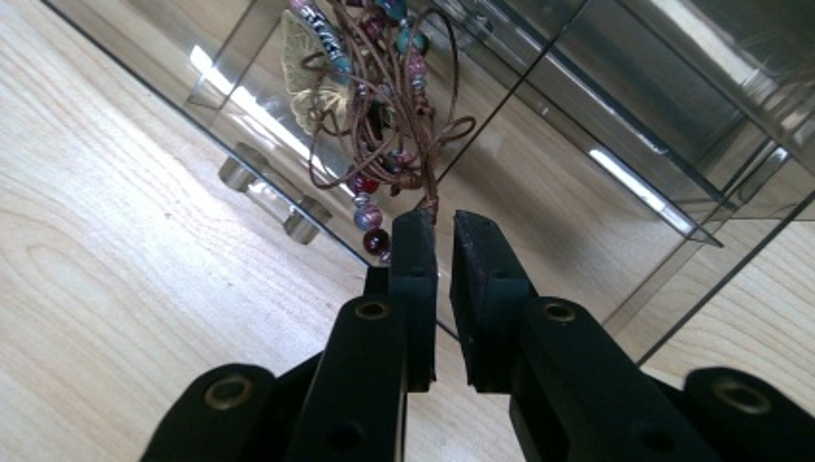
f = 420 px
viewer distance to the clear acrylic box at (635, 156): 164 millimetres
